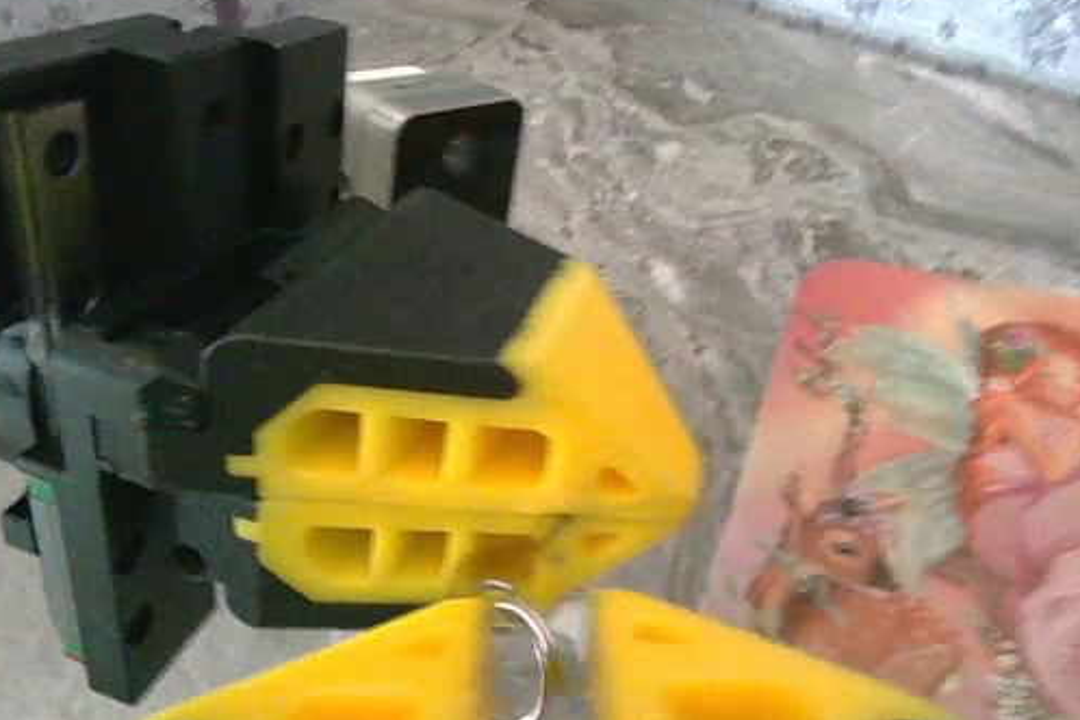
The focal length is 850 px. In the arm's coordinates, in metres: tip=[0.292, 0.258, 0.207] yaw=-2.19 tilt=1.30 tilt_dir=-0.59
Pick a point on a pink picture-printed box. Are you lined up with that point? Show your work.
Pink picture-printed box: pixel (1007, 532)
Going straight down, the gripper lands: below the image
Error right in the image ≈ 0.105 m
Error up in the image ≈ 0.073 m
Image right, in the arm's axes = (cos(yaw), sin(yaw)) = (cos(-2.19), sin(-2.19)) = (-0.580, -0.814)
Image up, in the arm's axes = (-sin(yaw), cos(yaw)) = (0.814, -0.580)
Move = error right * image right + error up * image up = 0.105 * (-0.580, -0.814) + 0.073 * (0.814, -0.580) = (-0.001, -0.128) m
Target = tip + move = (0.292, 0.258) + (-0.001, -0.128) = (0.291, 0.130) m
Length of the move = sqrt((-0.001)^2 + (-0.128)^2) = 0.128 m
Lined up (within 0.02 m)? 0.128 >= 0.02, so no
